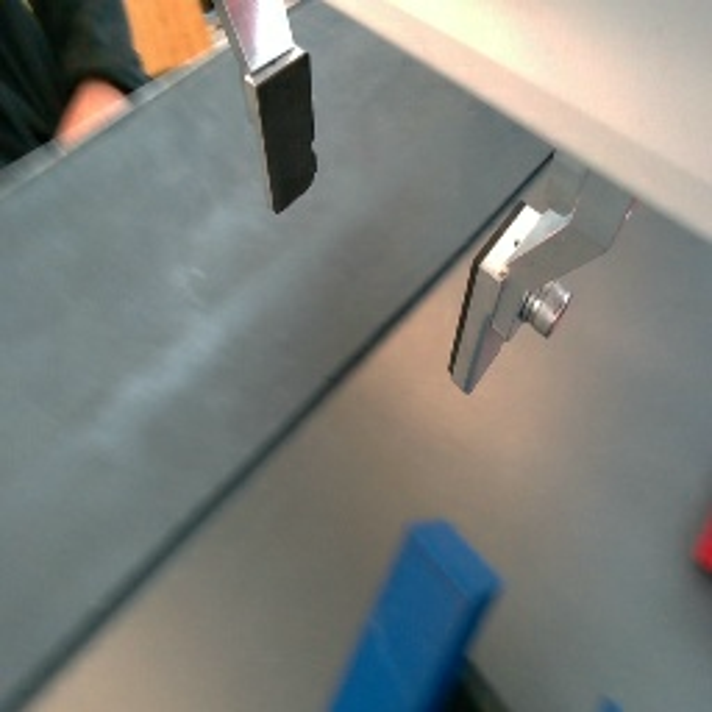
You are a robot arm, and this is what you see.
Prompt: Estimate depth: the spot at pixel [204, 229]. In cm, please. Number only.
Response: 31.4

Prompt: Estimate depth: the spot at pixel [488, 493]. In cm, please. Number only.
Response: 26.2

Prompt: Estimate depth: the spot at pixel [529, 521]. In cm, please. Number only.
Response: 24.9

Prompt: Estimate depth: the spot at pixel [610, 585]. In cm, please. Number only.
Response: 22.2

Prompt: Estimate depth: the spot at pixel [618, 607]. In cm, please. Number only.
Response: 21.6

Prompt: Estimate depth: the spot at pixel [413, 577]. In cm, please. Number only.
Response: 15.8

